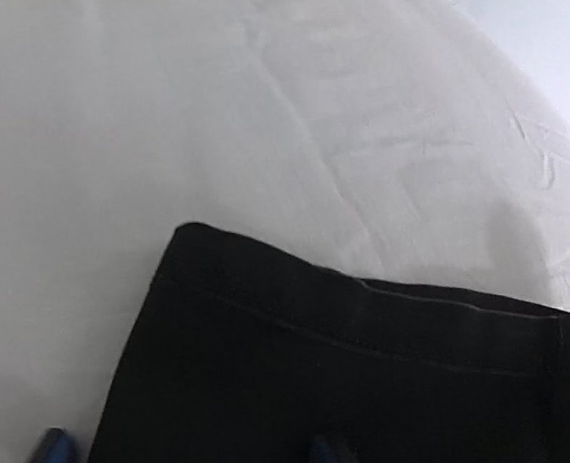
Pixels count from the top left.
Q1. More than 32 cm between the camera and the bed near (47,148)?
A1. No.

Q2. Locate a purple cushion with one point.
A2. Not in view.

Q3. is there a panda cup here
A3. No.

